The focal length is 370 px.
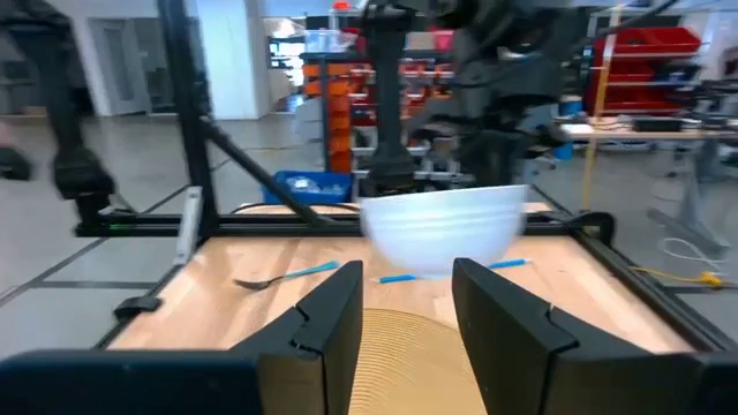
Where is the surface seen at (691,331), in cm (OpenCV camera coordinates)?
(39.2, 15.1, 45.0)

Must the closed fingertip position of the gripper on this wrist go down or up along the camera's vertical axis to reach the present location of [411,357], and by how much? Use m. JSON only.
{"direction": "down", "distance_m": 0.158}

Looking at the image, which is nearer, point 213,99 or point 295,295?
point 295,295

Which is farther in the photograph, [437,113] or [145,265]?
[145,265]

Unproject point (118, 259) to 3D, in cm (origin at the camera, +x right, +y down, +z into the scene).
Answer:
(-156.3, 31.8, 227.5)

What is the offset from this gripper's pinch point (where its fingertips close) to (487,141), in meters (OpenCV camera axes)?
(0.103, -0.084, 0.253)

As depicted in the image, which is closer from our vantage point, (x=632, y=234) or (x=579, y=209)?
(x=632, y=234)

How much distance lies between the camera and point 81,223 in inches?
28.96

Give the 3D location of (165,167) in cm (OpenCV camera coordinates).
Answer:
(-220.6, -43.7, 396.1)

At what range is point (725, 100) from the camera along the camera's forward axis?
8.440 ft

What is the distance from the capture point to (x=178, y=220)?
77.5 centimetres

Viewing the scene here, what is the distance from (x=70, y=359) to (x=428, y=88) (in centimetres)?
228.4

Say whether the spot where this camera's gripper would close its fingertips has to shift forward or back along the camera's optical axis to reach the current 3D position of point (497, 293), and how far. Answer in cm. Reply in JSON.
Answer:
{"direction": "back", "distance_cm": 3.0}

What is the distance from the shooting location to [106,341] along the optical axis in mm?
467

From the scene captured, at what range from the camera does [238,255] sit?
0.678 meters

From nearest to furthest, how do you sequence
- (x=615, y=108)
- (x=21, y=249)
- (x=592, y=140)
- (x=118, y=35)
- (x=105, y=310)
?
(x=105, y=310)
(x=592, y=140)
(x=21, y=249)
(x=615, y=108)
(x=118, y=35)

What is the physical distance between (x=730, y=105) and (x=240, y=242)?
343.9 centimetres

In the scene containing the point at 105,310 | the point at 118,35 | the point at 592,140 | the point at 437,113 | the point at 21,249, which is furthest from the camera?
the point at 118,35

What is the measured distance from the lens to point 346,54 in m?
2.461

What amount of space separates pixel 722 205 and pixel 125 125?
7.123m

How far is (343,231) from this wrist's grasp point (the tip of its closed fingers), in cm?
63.4

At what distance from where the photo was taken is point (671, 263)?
218.8 centimetres

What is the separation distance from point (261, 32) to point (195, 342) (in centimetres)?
548.9

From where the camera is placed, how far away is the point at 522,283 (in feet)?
1.908

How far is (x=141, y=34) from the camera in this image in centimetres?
537.4

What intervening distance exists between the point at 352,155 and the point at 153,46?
467.5 cm

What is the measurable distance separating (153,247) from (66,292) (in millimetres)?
552
